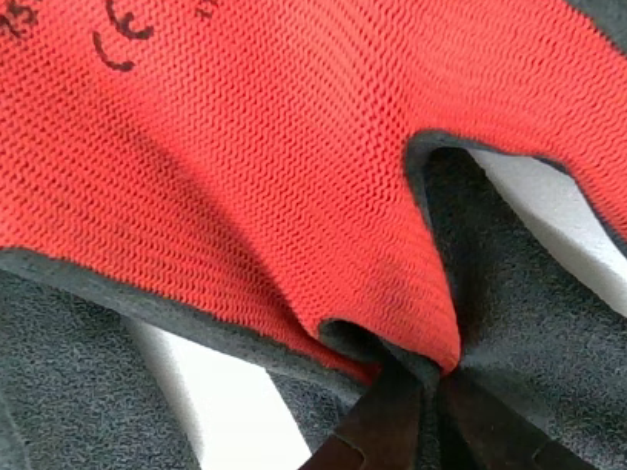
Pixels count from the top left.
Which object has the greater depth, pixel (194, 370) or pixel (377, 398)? Pixel (194, 370).
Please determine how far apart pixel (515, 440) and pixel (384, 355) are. 3.7 centimeters.
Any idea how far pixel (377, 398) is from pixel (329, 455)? 2.0 centimeters.
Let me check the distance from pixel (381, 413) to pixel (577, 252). 4.9 centimeters.
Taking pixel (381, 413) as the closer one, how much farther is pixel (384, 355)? 2.5 centimeters.
